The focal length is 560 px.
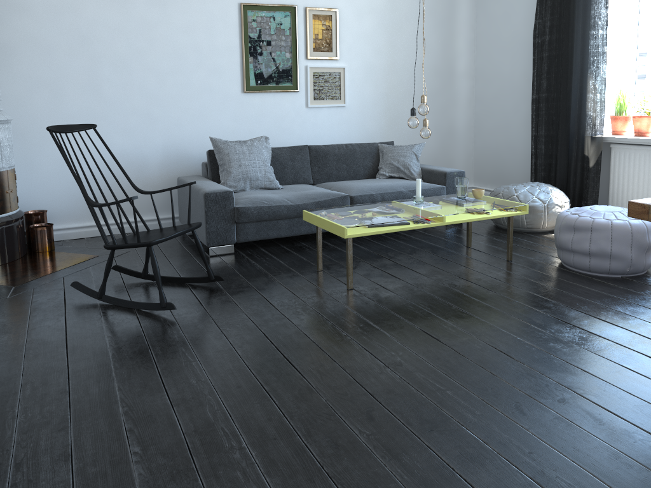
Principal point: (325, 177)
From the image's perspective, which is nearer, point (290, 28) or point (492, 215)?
point (492, 215)

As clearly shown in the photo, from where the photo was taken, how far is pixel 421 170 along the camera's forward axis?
5.27m

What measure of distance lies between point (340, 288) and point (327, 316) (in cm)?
44

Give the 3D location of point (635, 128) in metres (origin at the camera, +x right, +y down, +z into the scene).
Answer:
(2.68, -0.43, 4.85)

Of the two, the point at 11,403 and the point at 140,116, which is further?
the point at 140,116

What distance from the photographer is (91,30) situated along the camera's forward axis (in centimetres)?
463

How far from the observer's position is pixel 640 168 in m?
4.67

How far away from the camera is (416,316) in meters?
2.89

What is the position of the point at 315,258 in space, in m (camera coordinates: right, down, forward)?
(-0.07, 0.58, 3.99)

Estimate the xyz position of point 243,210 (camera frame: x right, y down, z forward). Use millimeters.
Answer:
(-607, 246, 4128)

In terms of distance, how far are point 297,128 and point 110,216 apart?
191cm

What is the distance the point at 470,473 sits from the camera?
5.48 feet

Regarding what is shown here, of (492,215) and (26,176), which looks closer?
(492,215)

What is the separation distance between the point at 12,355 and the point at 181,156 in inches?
107

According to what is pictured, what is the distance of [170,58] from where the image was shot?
4.93m

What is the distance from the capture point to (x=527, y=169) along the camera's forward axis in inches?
227

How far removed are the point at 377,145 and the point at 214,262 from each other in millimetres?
2216

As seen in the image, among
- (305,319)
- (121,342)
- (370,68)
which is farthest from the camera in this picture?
(370,68)

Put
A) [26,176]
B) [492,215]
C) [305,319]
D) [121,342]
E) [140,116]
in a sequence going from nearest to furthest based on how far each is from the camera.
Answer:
[121,342], [305,319], [492,215], [26,176], [140,116]

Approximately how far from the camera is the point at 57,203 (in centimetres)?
467

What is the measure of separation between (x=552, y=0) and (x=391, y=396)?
4.32 m

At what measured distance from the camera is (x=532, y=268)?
3.69 meters

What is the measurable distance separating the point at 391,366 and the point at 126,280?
1.99m
